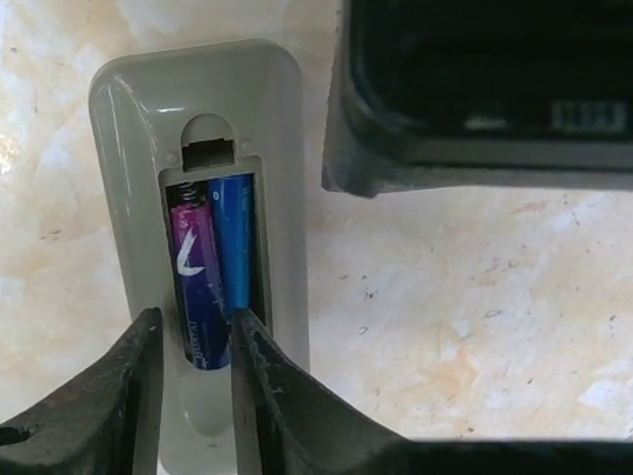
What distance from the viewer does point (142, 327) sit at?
12.3cm

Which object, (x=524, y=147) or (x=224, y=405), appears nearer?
(x=524, y=147)

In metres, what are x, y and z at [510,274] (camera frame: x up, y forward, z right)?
(-0.012, 0.206, 0.062)

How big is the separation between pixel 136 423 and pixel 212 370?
55mm

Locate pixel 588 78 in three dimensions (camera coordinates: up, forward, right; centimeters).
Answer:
(1.0, 3.9, 1.6)

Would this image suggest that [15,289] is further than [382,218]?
No

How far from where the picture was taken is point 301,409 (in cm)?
8.7

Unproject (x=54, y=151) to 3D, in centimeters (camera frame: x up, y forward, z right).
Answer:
(2.2, 13.9, -6.6)

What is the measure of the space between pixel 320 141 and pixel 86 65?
6.4 centimetres

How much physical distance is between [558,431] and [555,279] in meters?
0.08

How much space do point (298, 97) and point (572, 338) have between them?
14.8cm

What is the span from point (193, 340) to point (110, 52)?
7.3cm

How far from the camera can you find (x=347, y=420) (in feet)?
0.27

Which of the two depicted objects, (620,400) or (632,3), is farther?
(620,400)

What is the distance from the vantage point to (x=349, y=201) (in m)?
0.17

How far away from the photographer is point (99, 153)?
0.13 metres

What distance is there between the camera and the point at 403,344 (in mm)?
206

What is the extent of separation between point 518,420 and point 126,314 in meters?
0.16

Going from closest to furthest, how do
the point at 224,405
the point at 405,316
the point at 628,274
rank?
the point at 224,405 < the point at 405,316 < the point at 628,274

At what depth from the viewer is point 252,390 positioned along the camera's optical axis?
107 mm

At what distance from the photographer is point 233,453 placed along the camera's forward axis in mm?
174

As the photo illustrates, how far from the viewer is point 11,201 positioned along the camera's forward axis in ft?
0.46

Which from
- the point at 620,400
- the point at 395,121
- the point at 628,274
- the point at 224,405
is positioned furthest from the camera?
the point at 620,400
